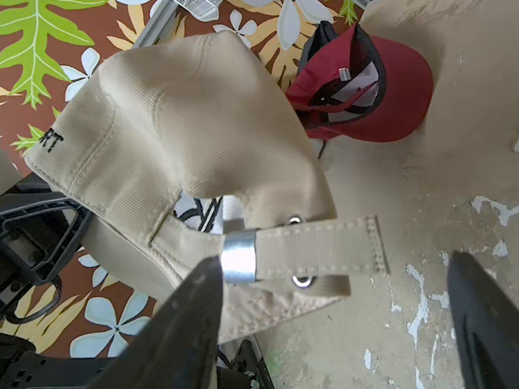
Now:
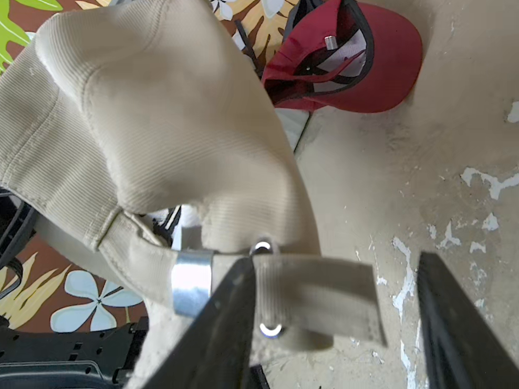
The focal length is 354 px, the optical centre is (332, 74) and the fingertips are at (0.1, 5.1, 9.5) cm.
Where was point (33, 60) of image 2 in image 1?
[95, 89]
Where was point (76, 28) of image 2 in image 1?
[137, 61]
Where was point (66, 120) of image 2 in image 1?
[121, 139]
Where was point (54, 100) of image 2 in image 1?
[110, 123]
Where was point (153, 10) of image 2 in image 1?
[197, 46]
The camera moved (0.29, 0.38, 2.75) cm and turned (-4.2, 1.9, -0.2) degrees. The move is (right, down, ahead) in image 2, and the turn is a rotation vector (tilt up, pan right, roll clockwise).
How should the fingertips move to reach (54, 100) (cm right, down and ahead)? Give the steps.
Match in image 1: (110, 123)
Lens distortion: small
Corrected for the turn = (110, 123) rotated by (4.2, -1.9, 0.2) degrees = (95, 97)
Disparity in x = 95 - 54 = 41 px
Pixels from centre = 95 - 332 = -237 px
Depth = (focal length · move right - pixels from centre · move ahead) / disparity = (354 · 0.29 - (-237) · 2.75) / 41 = (102.66 - (-651.75)) / 41 = 754.41 / 41 = 18.4 cm
Right of the camera ≈ -14.4 cm
Down from the camera ≈ 1.2 cm
From the fingertips = (right, down, depth) - fingertips = (-14.4, 1.2, 18.4) - (0.1, 5.1, 9.5) = (-14.5, -3.9, 8.9) cm
Between the fingers? no
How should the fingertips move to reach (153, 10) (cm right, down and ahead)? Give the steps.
Match in image 1: (197, 46)
Lens distortion: small
Corrected for the turn = (197, 46) rotated by (4.2, -1.9, 0.2) degrees = (182, 19)
Disparity in x = 182 - 153 = 29 px
Pixels from centre = 182 - 332 = -150 px
Depth = (focal length · move right - pixels from centre · move ahead) / disparity = (354 · 0.29 - (-150) · 2.75) / 29 = (102.66 - (-412.5)) / 29 = 515.16 / 29 = 17.8 cm
Right of the camera ≈ -9.0 cm
Down from the camera ≈ -3.0 cm
From the fingertips = (right, down, depth) - fingertips = (-9.0, -3.0, 17.8) - (0.1, 5.1, 9.5) = (-9.1, -8.1, 8.3) cm
Between the fingers? no
